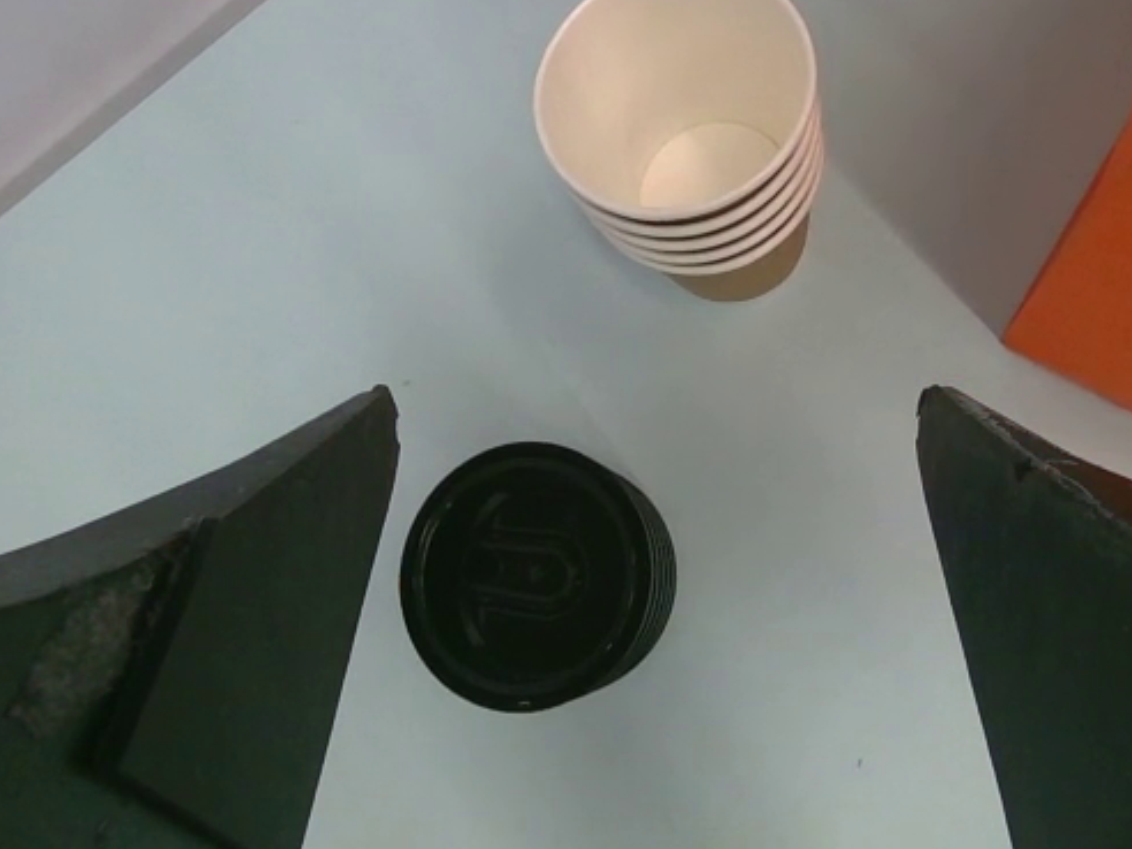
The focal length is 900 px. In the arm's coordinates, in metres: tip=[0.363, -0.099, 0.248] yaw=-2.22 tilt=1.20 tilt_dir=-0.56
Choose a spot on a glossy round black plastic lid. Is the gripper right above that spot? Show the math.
Glossy round black plastic lid: at (541, 560)
Where the gripper would land: (792, 521)
Error right in the picture ≈ -0.083 m
Error up in the picture ≈ -0.016 m
Picture right, in the arm's axes = (cos(yaw), sin(yaw)) = (cos(-2.22), sin(-2.22)) = (-0.605, -0.797)
Picture up, in the arm's axes = (-sin(yaw), cos(yaw)) = (0.797, -0.605)
Move = error right × picture right + error up × picture up = -0.083 × (-0.605, -0.797) + (-0.016) × (0.797, -0.605) = (0.037, 0.076) m
New position = tip + move = (0.363, -0.099) + (0.037, 0.076) = (0.400, -0.023) m
Distance to move = √(0.037² + 0.076²) = 0.085 m
Lined up (within 0.02 m)? 0.085 ≥ 0.02, so no
